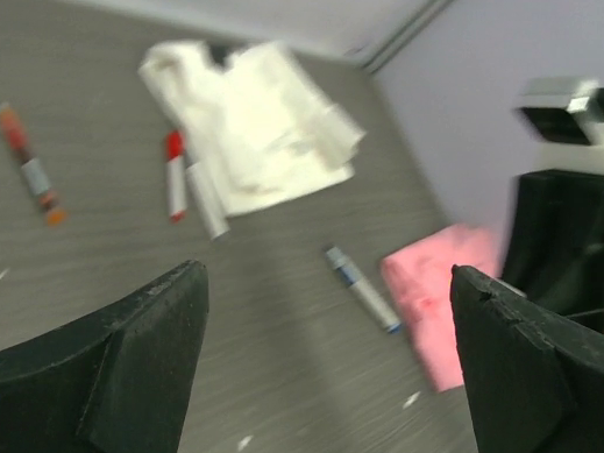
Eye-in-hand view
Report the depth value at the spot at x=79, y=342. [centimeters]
It's roughly 8.8 centimeters from the lens.

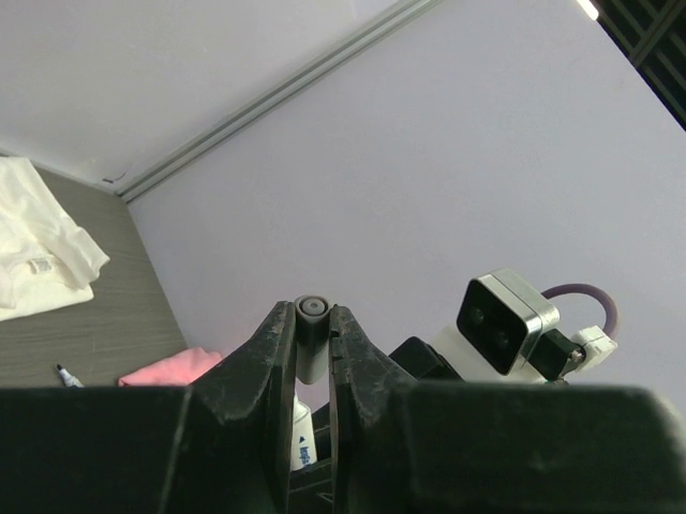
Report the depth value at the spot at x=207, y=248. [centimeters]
It's roughly 90.4 centimeters from the lens.

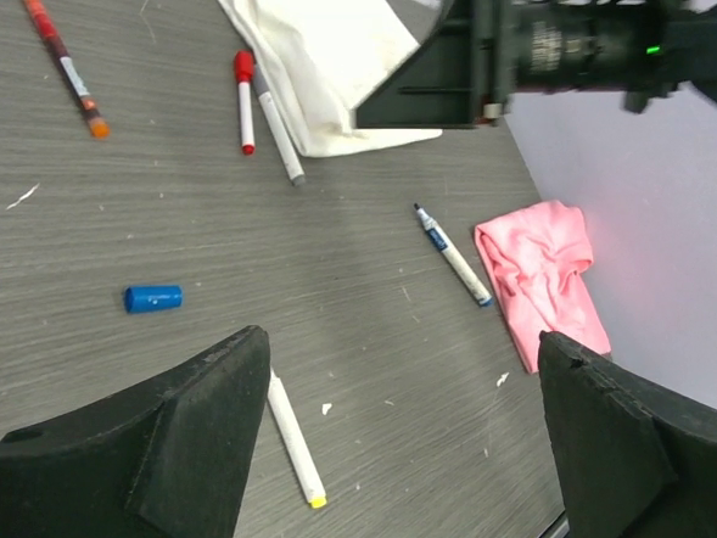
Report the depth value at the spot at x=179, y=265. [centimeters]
It's roughly 37.9 centimeters from the lens.

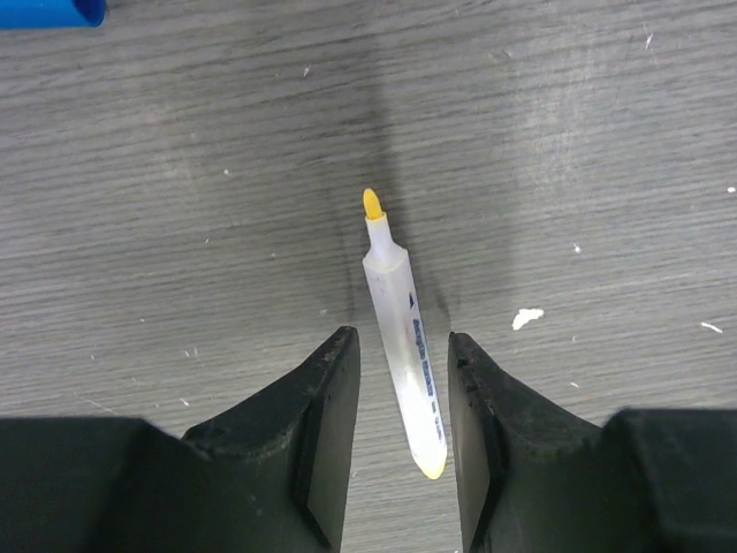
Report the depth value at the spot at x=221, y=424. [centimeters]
It's roughly 8.1 centimeters from the lens.

